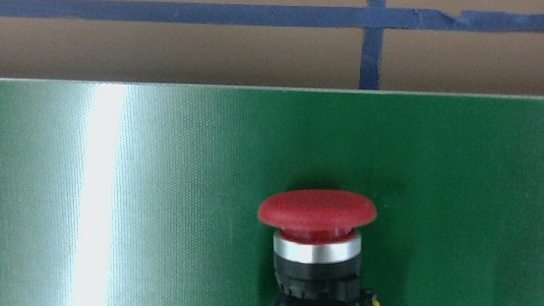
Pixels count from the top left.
The scene depth at the red button located at (322, 216) is 15.1 centimeters.
Tip to tip, the red button located at (322, 216) measures about 4.0 centimeters.
